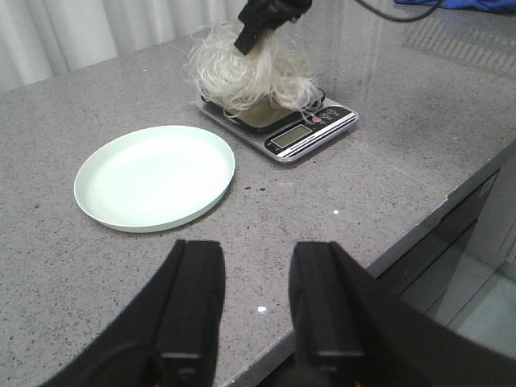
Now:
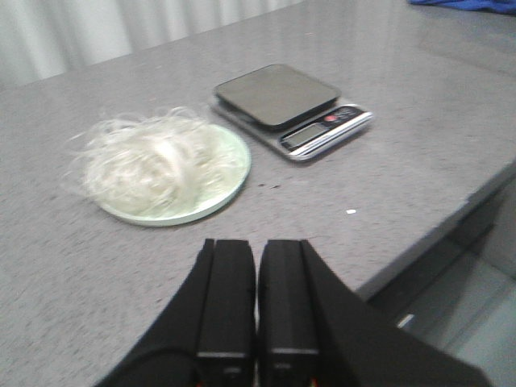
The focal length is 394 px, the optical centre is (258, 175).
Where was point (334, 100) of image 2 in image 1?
[321, 100]
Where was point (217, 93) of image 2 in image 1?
[203, 97]
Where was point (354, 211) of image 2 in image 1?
[339, 212]
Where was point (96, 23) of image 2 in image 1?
[80, 28]
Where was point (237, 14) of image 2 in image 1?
[223, 14]
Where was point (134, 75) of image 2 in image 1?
[119, 79]
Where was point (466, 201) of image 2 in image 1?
[447, 199]
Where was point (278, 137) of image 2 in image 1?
[264, 139]
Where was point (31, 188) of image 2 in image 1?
[15, 197]
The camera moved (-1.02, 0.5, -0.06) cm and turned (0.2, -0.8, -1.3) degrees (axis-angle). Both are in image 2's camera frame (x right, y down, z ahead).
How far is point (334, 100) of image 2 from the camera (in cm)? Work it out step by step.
Same point in image 1: (321, 100)
Lens distortion: small
With the camera's turn undone = (321, 100) rotated by (-0.2, 0.8, 1.3) degrees = (328, 103)
Shift in x = 328 - 334 = -6 px, too small to triangulate
Depth ≈ 54.2 cm
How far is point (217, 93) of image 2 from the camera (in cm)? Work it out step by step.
Same point in image 1: (203, 97)
Lens distortion: small
With the camera's turn undone = (203, 97) rotated by (-0.2, 0.8, 1.3) degrees = (210, 97)
Shift in x = 210 - 217 = -7 px, too small to triangulate
Depth ≈ 55.6 cm
